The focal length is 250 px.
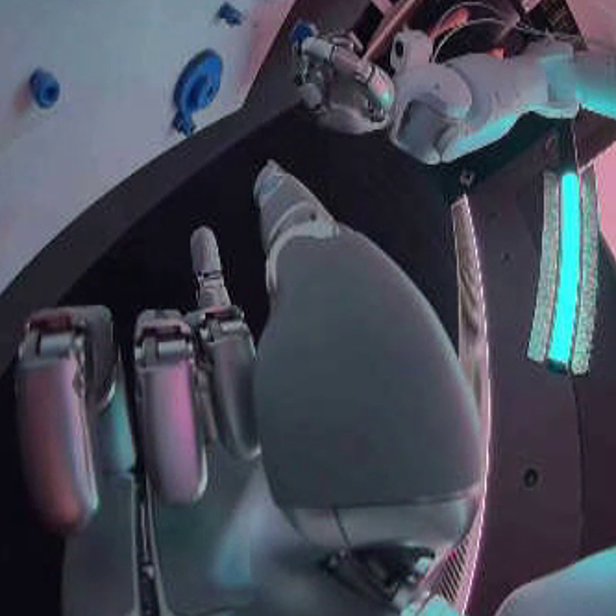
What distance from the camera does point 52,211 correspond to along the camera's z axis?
123 mm

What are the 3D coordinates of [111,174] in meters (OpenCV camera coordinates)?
(-0.182, -0.100, 0.173)

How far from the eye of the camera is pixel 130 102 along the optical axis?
0.448 ft

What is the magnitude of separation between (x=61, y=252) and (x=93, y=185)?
0.076 m

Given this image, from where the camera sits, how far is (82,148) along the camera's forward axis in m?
0.119

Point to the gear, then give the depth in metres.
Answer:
[197,89], 0.186 metres

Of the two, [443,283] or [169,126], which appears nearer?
[169,126]

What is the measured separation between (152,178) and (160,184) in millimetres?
30

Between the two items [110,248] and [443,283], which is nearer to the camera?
[110,248]

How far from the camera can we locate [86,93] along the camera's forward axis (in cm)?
9.1

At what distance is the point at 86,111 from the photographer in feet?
0.332

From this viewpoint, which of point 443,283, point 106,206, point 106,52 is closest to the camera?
point 106,52

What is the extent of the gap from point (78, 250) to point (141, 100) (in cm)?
16.0

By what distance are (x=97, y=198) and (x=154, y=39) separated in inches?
5.22

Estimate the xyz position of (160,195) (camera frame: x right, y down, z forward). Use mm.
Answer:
(-223, -137, 318)

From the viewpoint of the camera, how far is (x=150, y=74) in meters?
0.135

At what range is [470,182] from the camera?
2.238 meters

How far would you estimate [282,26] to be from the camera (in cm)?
25.3
